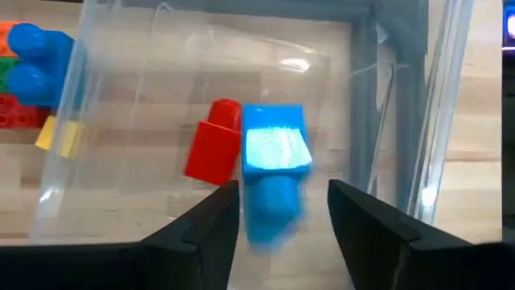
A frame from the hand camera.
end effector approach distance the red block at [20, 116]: 5in.
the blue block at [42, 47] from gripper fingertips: 9in.
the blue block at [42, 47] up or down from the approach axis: Up.
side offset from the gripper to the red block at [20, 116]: Left: 9in.
